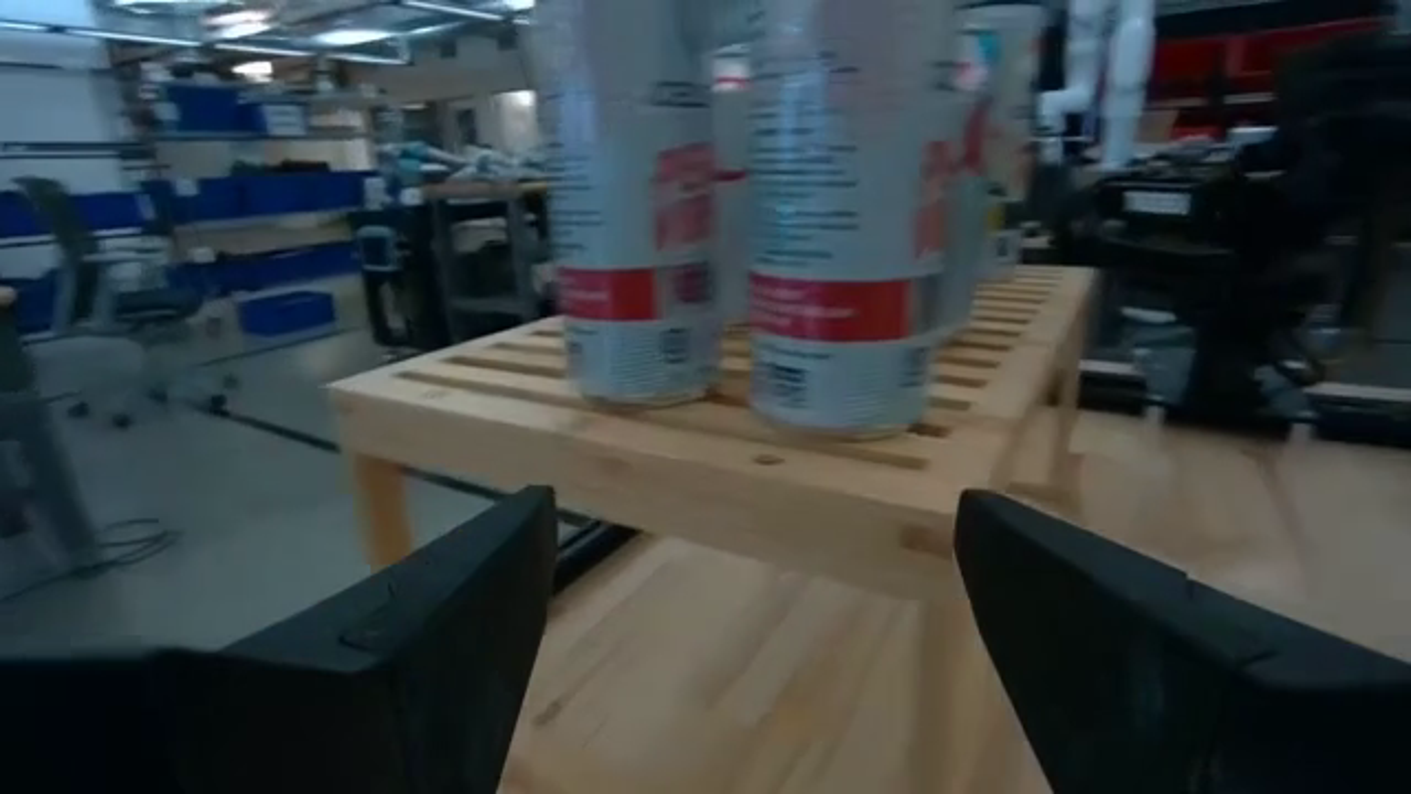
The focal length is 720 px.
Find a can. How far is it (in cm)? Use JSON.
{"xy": [625, 100], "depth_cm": 20.7}
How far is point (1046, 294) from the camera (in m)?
0.401
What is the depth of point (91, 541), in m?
2.254
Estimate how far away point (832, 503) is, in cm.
17.8
